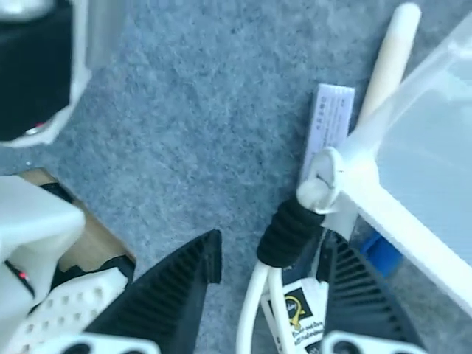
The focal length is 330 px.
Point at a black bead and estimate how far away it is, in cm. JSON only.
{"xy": [289, 229], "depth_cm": 12.8}
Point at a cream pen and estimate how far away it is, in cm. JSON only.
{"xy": [387, 52], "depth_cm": 14.4}
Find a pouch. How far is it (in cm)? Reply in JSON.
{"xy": [420, 155], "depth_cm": 14.9}
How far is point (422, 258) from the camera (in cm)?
11.3
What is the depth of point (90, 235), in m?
0.181
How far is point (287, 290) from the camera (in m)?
0.149
